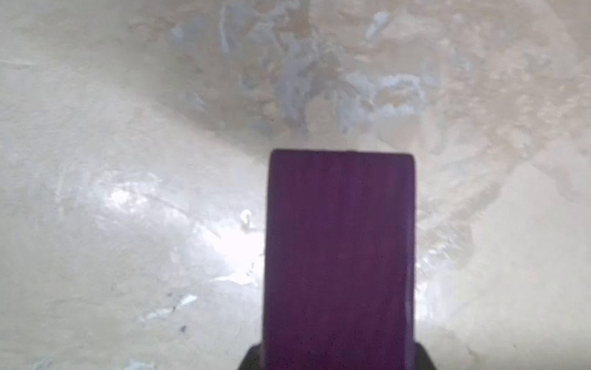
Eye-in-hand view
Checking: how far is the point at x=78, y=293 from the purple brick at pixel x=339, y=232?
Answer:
Estimated: 11.0 cm.
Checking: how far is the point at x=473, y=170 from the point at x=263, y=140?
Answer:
Estimated: 7.3 cm.
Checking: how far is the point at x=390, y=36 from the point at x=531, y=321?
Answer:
Estimated: 12.6 cm.
